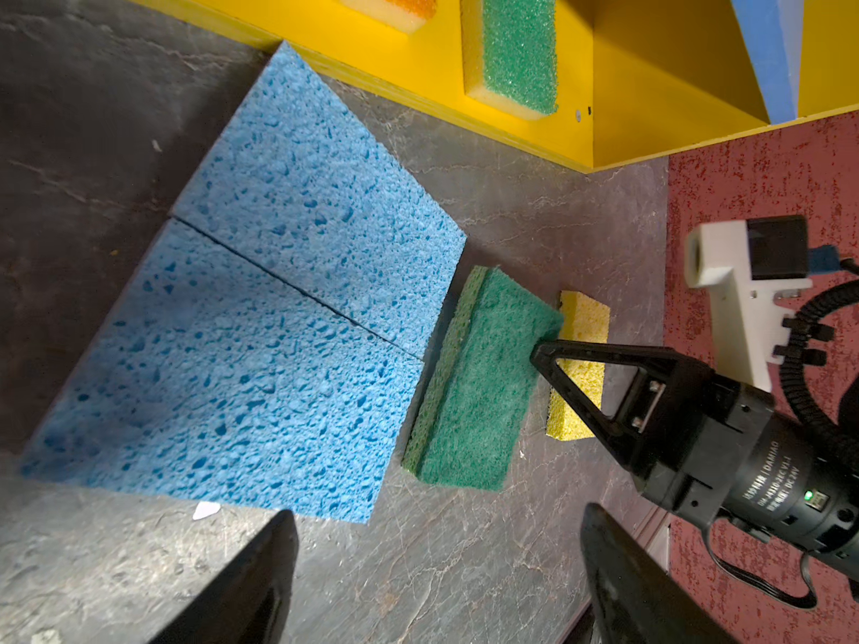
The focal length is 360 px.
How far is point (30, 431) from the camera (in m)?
0.105
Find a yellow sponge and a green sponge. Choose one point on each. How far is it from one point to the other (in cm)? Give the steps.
Yellow sponge: pixel (588, 316), depth ≈ 32.3 cm
Green sponge: pixel (484, 377), depth ≈ 21.1 cm
Gap across the image ≈ 11.2 cm
Depth gap = 32.3 − 21.1 = 11.2 cm
Straight-line distance = √(gap across the image² + depth gap²) = √(11.2² + 11.2²) = 15.8 cm
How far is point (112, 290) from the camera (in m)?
0.116
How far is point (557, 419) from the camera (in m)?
0.306
